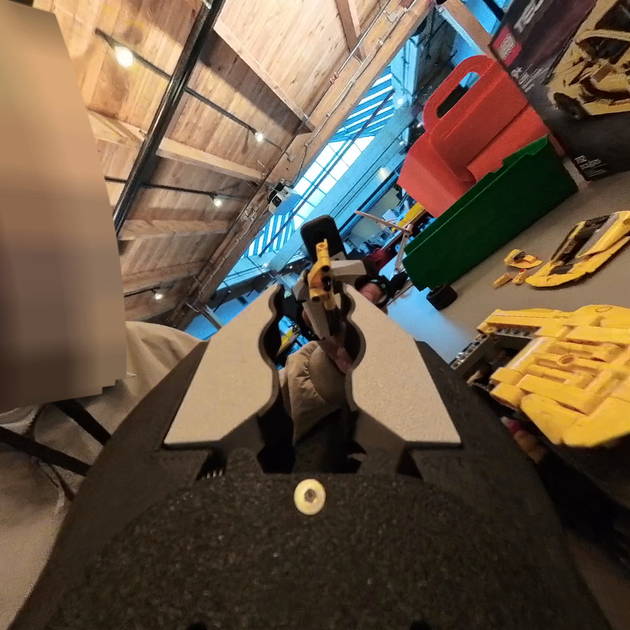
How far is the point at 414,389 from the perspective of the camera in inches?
2.98

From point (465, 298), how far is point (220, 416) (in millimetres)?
446

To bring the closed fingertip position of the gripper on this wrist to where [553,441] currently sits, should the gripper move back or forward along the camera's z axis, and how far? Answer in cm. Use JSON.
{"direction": "back", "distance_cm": 6.1}

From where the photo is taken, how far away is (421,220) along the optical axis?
2.968 meters

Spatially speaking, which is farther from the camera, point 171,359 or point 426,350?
point 171,359

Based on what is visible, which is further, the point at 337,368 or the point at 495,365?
the point at 337,368

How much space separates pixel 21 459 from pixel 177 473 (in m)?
0.331

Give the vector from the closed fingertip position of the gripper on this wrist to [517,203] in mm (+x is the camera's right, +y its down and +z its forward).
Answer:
(341, -172, 291)

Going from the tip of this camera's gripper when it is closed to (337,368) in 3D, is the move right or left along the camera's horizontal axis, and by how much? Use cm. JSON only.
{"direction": "right", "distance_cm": 3.3}

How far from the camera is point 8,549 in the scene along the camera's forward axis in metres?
0.209

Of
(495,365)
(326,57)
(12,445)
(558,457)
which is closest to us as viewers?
(558,457)

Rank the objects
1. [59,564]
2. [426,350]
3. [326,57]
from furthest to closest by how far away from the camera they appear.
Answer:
1. [326,57]
2. [426,350]
3. [59,564]

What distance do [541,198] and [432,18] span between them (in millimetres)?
6722

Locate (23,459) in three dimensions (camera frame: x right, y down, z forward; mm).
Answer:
(-277, 137, 251)

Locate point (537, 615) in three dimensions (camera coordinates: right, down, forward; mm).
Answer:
(31, 42, 37)

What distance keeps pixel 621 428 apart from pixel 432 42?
7.461 m

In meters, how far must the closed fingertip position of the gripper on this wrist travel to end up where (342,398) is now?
0.290

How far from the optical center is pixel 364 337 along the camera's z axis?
0.095 meters

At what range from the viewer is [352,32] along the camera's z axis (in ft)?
12.138

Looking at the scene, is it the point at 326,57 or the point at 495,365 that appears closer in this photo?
the point at 495,365

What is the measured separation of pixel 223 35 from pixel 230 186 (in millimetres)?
2462

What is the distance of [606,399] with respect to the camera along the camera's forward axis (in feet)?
0.291

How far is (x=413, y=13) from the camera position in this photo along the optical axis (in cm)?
397.8

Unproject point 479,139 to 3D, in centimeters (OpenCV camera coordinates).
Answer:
(37.4, -39.9, 60.1)

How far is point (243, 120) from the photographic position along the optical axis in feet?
12.312

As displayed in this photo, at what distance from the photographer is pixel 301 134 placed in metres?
4.850

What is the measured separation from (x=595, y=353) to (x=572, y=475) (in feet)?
0.197
